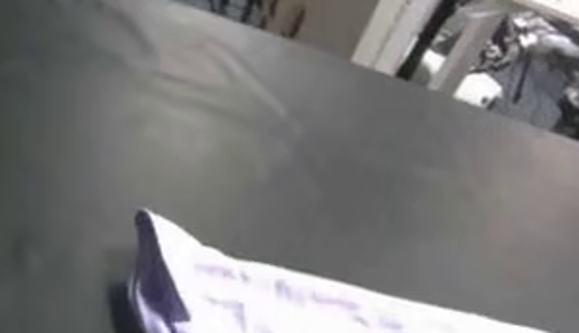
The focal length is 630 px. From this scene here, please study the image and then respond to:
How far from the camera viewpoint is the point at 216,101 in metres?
0.447

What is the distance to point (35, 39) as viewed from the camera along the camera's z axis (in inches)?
16.05

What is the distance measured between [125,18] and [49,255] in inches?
11.22

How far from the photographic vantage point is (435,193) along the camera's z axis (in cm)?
47.7

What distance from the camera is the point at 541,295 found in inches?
16.67

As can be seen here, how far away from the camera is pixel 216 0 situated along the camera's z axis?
10.847 ft

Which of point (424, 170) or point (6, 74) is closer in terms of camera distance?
point (6, 74)

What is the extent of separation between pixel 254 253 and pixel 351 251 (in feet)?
0.218

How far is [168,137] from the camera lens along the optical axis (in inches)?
14.86

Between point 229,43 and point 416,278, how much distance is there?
268 millimetres

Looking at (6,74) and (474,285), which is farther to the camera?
(474,285)

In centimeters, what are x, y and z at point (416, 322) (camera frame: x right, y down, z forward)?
(5.9, 7.5, 31.2)

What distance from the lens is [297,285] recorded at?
292 millimetres

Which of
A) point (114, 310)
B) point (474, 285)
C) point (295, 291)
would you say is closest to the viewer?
point (114, 310)

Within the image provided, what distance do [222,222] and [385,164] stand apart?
182 mm

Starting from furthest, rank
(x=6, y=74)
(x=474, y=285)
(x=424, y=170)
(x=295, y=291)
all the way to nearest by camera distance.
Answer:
(x=424, y=170), (x=474, y=285), (x=6, y=74), (x=295, y=291)

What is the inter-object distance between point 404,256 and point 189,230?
0.457 ft

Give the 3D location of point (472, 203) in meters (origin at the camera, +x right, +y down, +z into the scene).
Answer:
(0.129, 0.028, 0.492)

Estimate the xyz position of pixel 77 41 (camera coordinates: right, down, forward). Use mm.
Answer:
(-146, -87, 431)

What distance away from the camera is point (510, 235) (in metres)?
0.474

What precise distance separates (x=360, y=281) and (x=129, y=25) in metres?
0.273

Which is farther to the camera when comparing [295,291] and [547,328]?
[547,328]

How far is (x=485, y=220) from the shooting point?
0.477 meters
